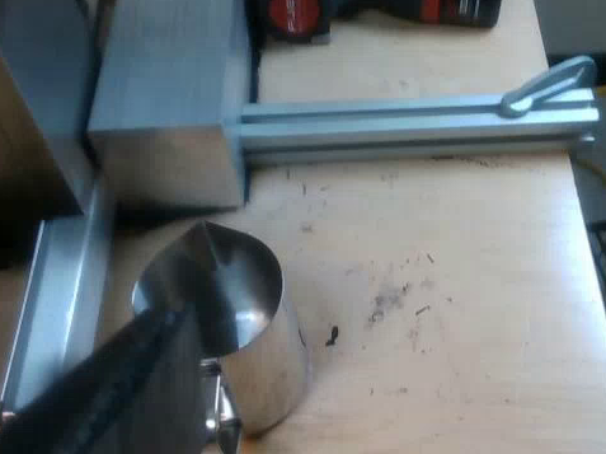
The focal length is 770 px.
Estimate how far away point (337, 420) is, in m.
0.430
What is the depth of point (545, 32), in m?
1.500
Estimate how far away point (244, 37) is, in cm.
54.6
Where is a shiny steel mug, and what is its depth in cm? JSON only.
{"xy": [219, 271], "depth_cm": 42.1}
